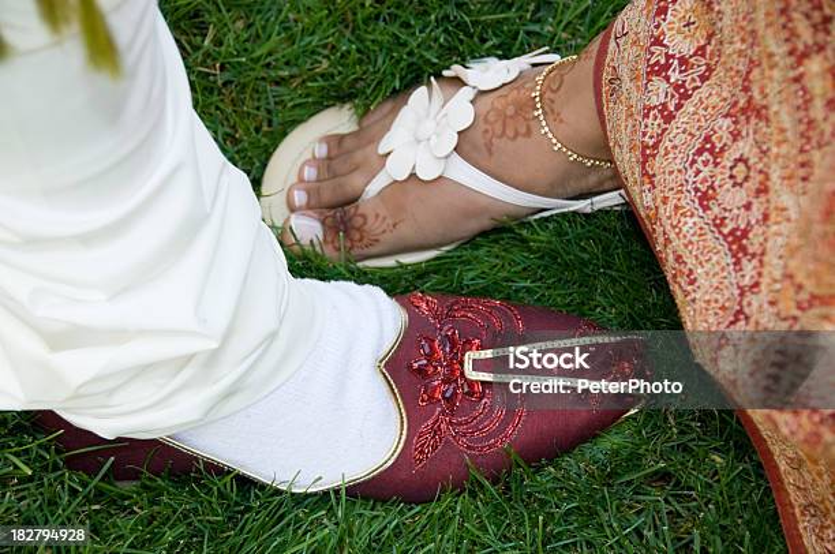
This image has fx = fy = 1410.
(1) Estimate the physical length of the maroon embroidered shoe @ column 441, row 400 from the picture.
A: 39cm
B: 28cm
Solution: B: 28cm
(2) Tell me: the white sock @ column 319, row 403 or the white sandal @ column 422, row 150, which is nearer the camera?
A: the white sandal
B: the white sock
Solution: B: the white sock
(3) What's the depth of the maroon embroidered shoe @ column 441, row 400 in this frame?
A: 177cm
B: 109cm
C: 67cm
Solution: C: 67cm
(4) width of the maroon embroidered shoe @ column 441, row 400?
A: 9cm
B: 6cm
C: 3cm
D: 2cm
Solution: A: 9cm
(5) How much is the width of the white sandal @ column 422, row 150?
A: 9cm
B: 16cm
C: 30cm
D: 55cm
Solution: A: 9cm
